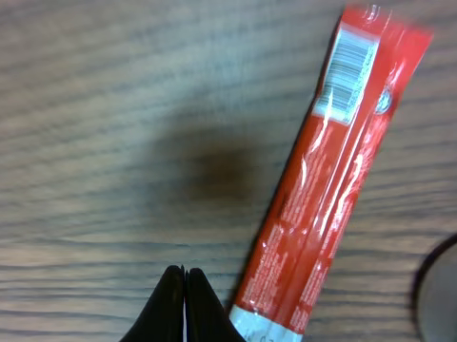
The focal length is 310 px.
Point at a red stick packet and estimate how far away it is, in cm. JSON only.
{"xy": [379, 47], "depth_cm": 11.5}
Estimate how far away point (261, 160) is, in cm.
12.7
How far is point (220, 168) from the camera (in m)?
0.129
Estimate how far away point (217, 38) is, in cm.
12.3
